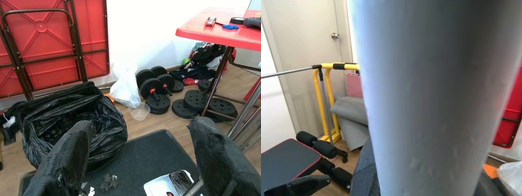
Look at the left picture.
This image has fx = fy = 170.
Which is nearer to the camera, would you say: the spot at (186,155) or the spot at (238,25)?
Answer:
the spot at (238,25)
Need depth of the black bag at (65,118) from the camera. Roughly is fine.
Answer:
97 centimetres
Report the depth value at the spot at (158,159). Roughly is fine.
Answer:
98 centimetres
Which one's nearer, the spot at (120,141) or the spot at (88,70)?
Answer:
the spot at (120,141)
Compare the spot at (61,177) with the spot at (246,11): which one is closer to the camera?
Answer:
the spot at (61,177)
